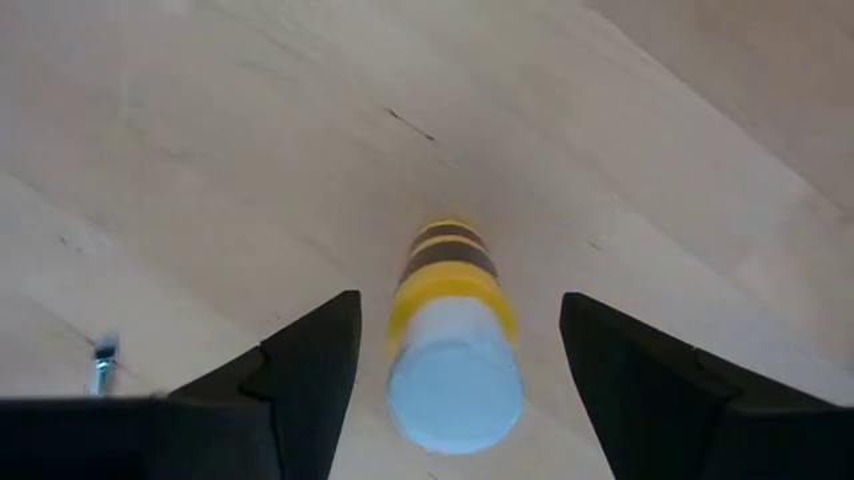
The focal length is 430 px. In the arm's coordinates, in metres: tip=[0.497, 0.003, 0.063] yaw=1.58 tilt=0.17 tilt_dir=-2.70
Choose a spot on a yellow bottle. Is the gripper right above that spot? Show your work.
Yellow bottle: pixel (454, 354)
Going straight down, the gripper lands at: (466, 310)
Gap right in the image ≈ -0.003 m
Gap up in the image ≈ 0.001 m
Image right, in the arm's axes = (cos(yaw), sin(yaw)) = (cos(1.58), sin(1.58)) = (-0.009, 1.000)
Image up, in the arm's axes = (-sin(yaw), cos(yaw)) = (-1.000, -0.009)
Move = gap right × image right + gap up × image up = -0.003 × (-0.009, 1.000) + 0.001 × (-1.000, -0.009) = (-0.001, -0.003) m
Target = tip + move = (0.497, 0.003) + (-0.001, -0.003) = (0.496, 0.000) m
Length of the move = √((-0.001)² + (-0.003)²) = 0.003 m
Lined up (within 0.02 m)? 0.003 < 0.02, so yes
